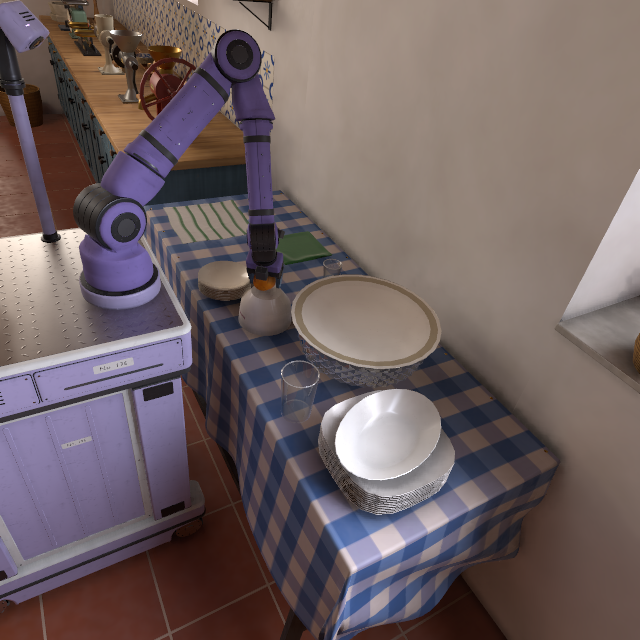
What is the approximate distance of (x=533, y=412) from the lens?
129.8 centimetres

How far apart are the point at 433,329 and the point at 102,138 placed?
7.767 ft

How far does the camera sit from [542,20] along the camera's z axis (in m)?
1.04

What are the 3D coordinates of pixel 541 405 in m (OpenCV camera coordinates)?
(0.567, 0.219, 1.270)

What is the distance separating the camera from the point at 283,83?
2090 mm

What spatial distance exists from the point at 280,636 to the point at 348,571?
0.77 metres

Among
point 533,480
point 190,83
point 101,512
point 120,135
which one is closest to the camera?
point 190,83

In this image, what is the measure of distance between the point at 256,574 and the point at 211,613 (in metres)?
0.18

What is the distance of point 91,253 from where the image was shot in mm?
1139

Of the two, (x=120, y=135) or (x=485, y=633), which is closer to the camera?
(x=485, y=633)

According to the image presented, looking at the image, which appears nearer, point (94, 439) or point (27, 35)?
point (27, 35)

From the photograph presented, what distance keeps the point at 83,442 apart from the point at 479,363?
1091 millimetres

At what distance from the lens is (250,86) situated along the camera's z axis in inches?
45.70

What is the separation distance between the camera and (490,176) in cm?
125.1

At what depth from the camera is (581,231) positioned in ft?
3.51

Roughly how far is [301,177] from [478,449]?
4.541 feet

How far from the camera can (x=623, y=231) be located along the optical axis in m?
1.06

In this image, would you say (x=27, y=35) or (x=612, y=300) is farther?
(x=612, y=300)

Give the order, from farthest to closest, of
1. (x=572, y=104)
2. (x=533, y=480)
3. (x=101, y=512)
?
(x=101, y=512), (x=533, y=480), (x=572, y=104)

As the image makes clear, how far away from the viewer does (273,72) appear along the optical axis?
84.38 inches

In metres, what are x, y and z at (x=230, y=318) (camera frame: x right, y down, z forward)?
(-0.275, -0.005, 1.523)

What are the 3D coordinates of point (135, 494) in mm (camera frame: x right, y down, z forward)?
(-551, 522, 1483)

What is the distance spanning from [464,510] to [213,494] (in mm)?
1101
